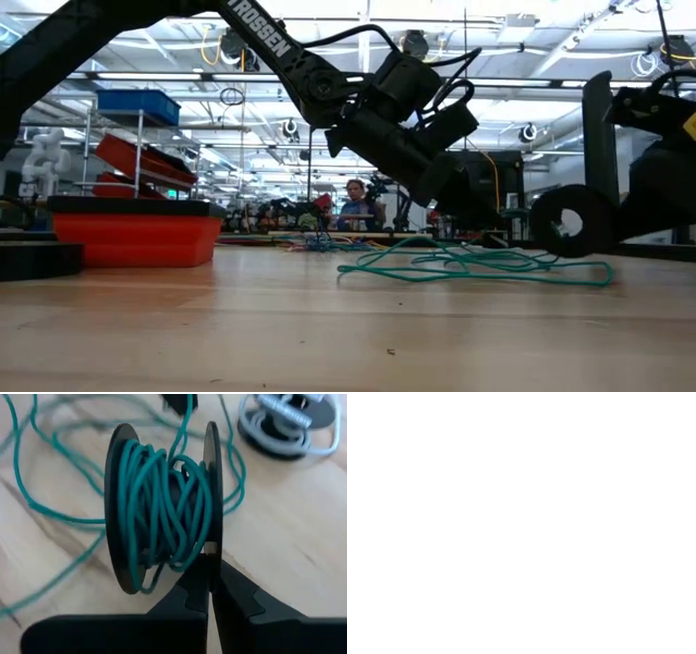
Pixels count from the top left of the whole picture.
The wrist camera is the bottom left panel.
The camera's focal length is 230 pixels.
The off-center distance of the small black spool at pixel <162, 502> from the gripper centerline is 2.1 cm left.
